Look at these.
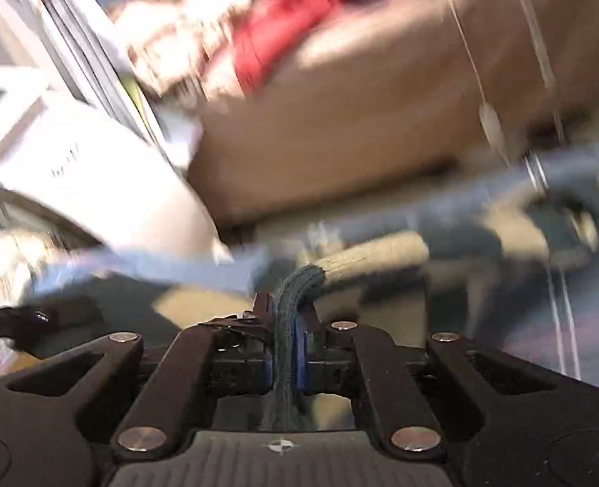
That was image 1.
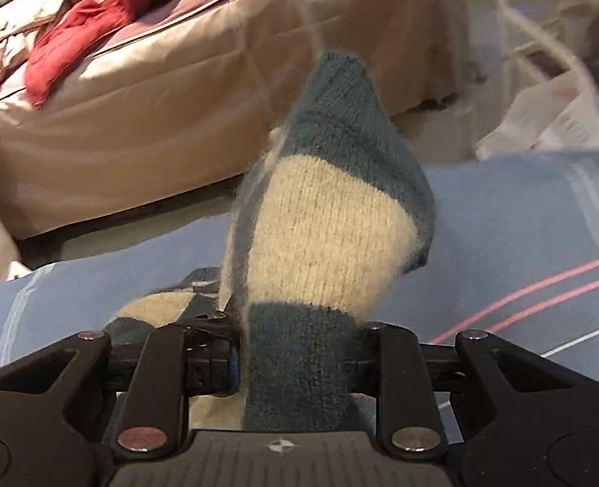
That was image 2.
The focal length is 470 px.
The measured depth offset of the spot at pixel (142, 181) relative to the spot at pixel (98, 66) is 26.6cm.
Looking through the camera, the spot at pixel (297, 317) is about 10.2cm away.
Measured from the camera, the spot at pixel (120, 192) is 113.7cm away.
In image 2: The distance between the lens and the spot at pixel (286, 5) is 80.7cm.
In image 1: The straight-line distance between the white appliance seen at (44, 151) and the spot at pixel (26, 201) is 12.8cm.
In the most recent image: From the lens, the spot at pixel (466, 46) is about 109.6cm away.
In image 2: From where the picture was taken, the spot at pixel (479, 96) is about 127.5cm away.
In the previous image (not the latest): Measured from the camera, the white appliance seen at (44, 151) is 88.6cm away.
